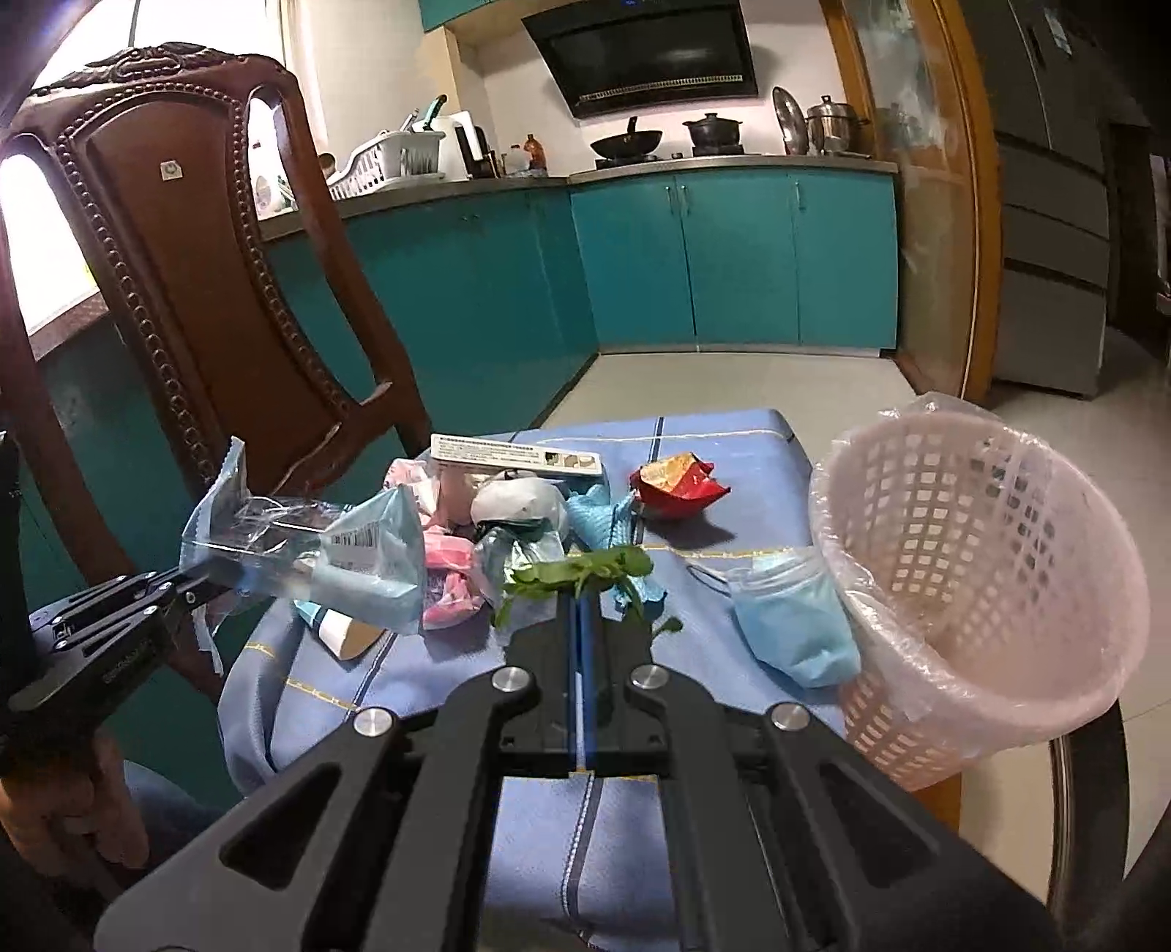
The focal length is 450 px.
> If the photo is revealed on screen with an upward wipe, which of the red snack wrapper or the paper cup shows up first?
the paper cup
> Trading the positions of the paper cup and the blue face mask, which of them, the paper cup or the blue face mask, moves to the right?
the paper cup
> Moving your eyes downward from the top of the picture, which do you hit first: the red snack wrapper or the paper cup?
the red snack wrapper
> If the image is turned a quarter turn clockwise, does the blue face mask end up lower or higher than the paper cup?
lower
